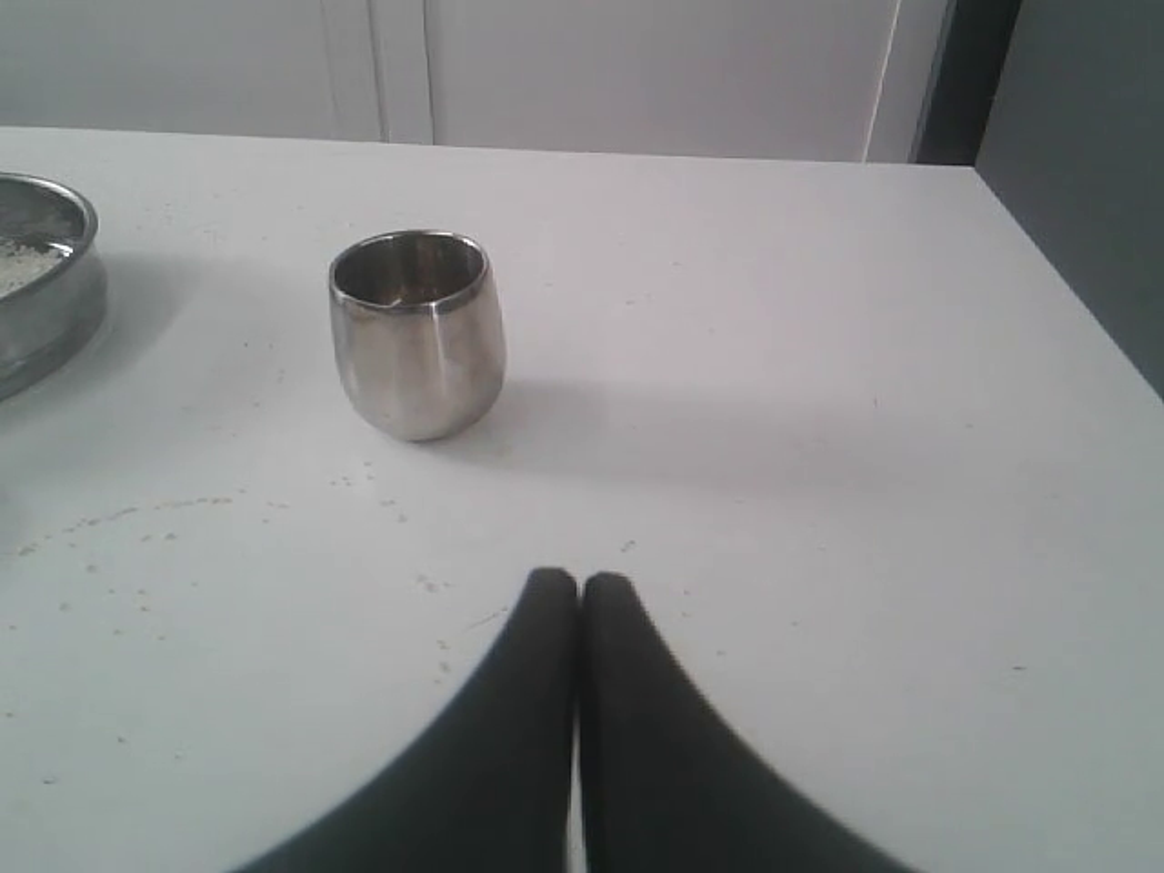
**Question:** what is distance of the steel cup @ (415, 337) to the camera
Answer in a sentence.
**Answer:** The distance between the lens and the steel cup @ (415, 337) is 36.3 centimeters.

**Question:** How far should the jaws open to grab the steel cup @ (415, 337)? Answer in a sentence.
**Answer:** The steel cup @ (415, 337) has a width of 7.2 centimeters.

